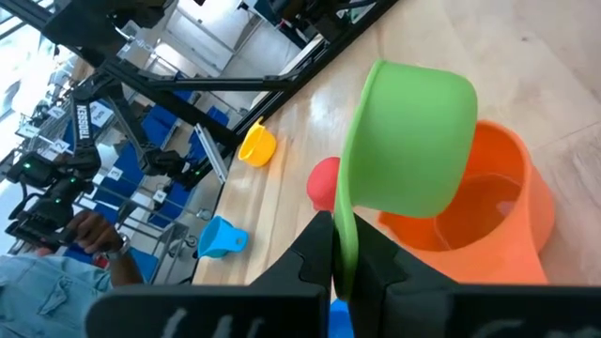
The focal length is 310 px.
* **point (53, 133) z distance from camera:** 263 cm.
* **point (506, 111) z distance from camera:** 22 cm.
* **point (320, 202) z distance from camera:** 32 cm.
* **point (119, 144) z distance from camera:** 312 cm.
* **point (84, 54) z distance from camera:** 59 cm.
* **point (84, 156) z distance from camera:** 69 cm.
